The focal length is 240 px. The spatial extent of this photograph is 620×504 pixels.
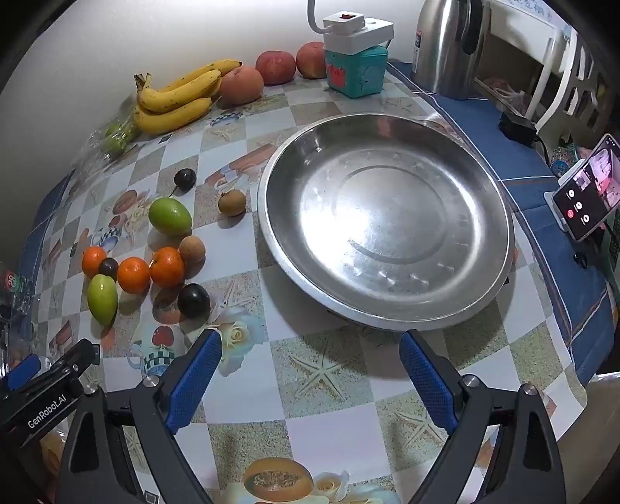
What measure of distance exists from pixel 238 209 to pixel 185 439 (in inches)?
8.47

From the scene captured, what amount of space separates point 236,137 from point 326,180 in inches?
5.82

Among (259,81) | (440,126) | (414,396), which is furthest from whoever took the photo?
(259,81)

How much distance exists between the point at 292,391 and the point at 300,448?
47 millimetres

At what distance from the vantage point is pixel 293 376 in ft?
0.532

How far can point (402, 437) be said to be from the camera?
0.439 ft

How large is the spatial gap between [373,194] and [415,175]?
59 millimetres

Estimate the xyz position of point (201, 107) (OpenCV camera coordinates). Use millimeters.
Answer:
(-177, -262, 299)

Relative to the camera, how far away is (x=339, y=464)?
0.130 meters

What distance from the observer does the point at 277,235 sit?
174mm

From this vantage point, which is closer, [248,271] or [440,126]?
[248,271]

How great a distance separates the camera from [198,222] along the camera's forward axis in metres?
0.227

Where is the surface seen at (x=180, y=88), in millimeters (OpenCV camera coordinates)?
(-212, -294, 268)

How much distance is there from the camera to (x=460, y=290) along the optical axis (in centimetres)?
16.7

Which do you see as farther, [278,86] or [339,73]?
[278,86]

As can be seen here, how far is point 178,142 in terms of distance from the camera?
289 mm

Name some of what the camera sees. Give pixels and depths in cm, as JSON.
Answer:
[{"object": "bench", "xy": [341, 388], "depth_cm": 15.6}, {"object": "steel dish", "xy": [388, 217], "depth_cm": 20.7}]

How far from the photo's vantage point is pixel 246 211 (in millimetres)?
225
